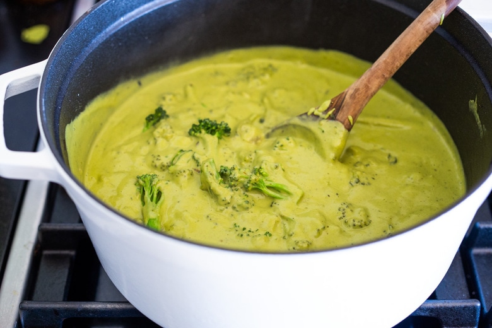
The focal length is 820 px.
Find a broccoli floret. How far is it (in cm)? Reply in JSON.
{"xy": [253, 181], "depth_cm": 45.1}
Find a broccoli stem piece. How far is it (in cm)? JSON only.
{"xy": [150, 199], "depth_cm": 45.1}
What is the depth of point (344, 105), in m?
0.481
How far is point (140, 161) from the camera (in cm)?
48.9
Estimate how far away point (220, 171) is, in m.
0.458
